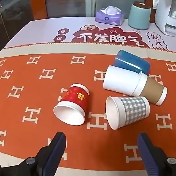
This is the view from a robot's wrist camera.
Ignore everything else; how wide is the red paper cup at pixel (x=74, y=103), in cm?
6 centimeters
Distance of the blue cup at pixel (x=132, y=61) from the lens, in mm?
It's roughly 385 millimeters from the lens.
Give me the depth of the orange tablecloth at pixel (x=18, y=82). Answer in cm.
39 centimeters from the camera.
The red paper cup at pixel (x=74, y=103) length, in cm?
Around 10 centimeters, longest side.
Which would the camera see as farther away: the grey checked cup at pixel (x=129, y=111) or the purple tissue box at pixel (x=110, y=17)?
I'd go with the purple tissue box.
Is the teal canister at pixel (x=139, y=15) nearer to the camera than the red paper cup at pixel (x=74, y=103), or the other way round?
It's the red paper cup.
